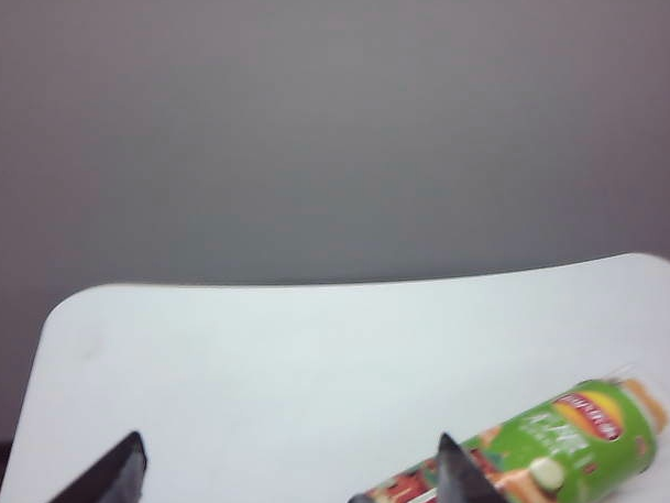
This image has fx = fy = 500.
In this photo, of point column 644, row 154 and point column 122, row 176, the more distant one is point column 644, row 154.
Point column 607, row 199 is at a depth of 997 millimetres.
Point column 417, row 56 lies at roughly 753 millimetres from the camera.
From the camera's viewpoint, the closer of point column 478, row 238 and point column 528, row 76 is point column 528, row 76.
